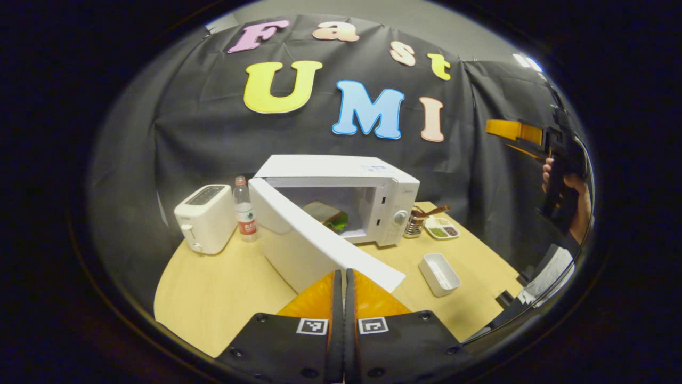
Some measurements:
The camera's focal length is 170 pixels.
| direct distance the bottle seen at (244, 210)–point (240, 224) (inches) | 2.4 |
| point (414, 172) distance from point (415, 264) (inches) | 23.1 |
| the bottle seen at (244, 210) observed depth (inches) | 18.3 |
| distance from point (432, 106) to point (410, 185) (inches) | 28.5 |
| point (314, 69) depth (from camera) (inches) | 22.2 |
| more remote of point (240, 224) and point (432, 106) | point (432, 106) |
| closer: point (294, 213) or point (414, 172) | point (294, 213) |
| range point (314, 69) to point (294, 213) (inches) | 30.1 |
